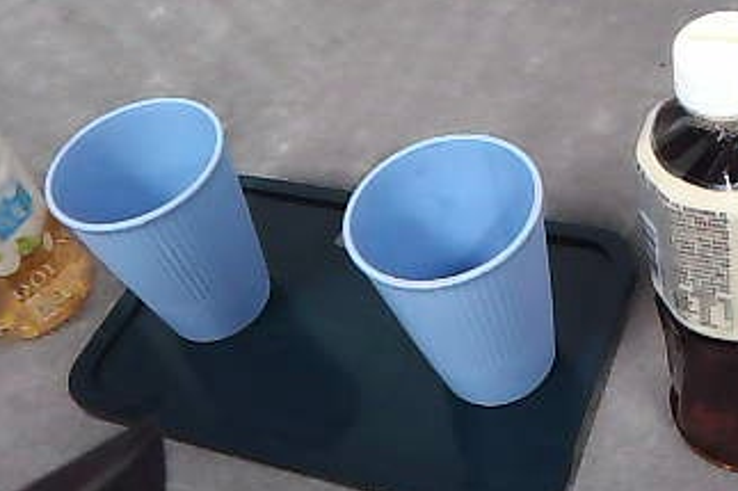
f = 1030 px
### Say how far the tool tip is from the tray seen at column 309, row 389.
39.0 centimetres

